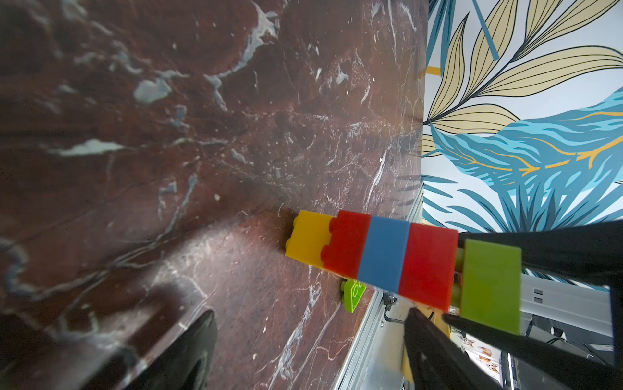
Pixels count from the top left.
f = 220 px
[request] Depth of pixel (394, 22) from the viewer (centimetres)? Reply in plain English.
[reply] The camera is 30.2 centimeters from pixel (394, 22).
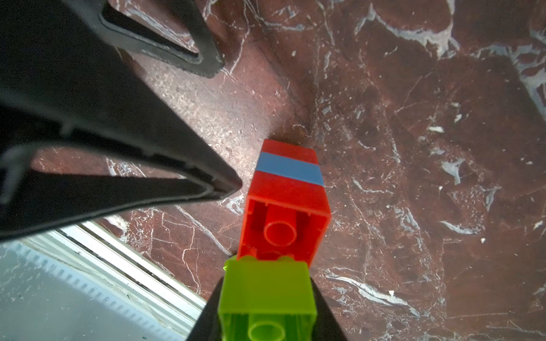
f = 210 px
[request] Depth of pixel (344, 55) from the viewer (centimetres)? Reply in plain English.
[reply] The camera is 14.2 centimeters from pixel (344, 55).
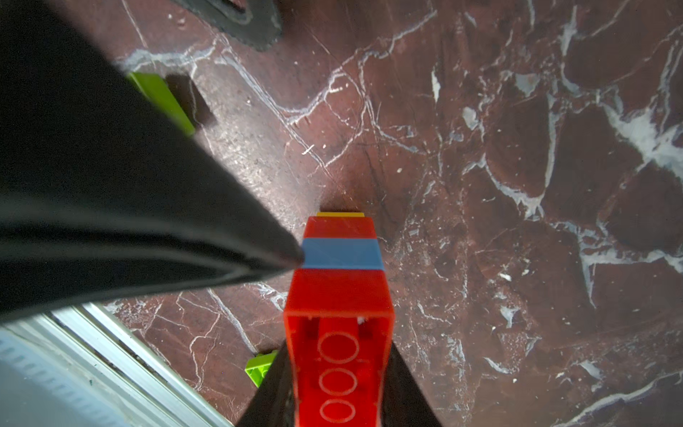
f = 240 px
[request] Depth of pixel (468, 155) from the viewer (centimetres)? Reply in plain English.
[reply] The camera is 15.1 centimeters from pixel (468, 155).
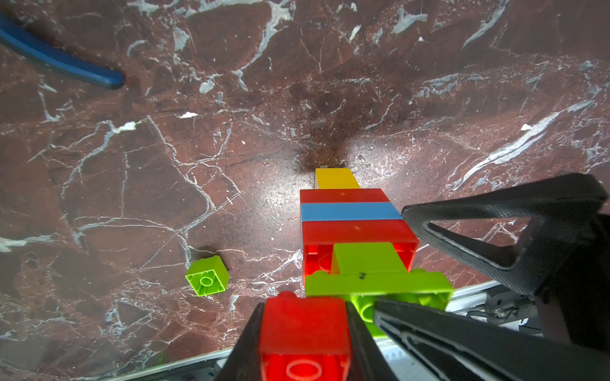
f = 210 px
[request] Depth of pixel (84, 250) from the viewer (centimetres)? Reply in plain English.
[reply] The camera is 22.9 centimeters from pixel (84, 250).
